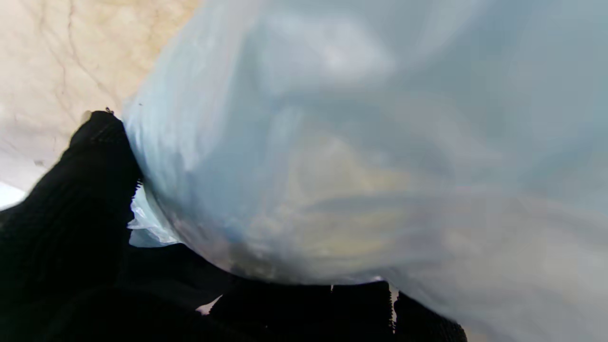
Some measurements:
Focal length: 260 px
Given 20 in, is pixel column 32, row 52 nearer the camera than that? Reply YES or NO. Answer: YES
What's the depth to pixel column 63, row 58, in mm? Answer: 158 mm
